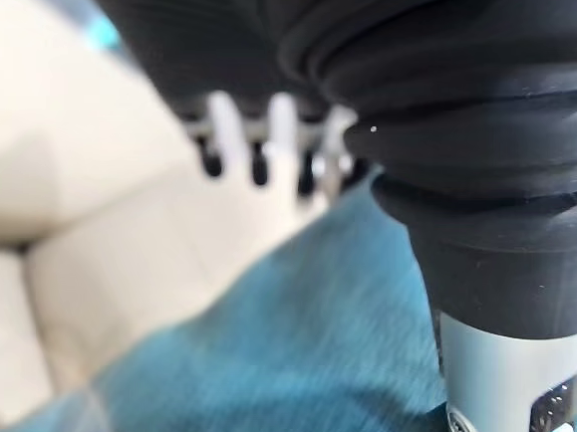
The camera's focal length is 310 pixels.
Which one is more in the foreground, the surface at 189,59 or the surface at 481,158?

I'd say the surface at 481,158.

Does the surface at 427,404 appear closer to the camera than the surface at 370,155 in this picture?

no

Tell me the distance from the viewpoint to the surface at 358,106.

That's 6.8 centimetres.

Quick sanity check: the surface at 160,41 more than 20 centimetres out from the camera?

no

Along the viewing direction, how far away is the surface at 558,406?

The depth is 6.6 centimetres.

Distance, the surface at 427,404 to the surface at 558,406?

Looks like 3.3 centimetres.

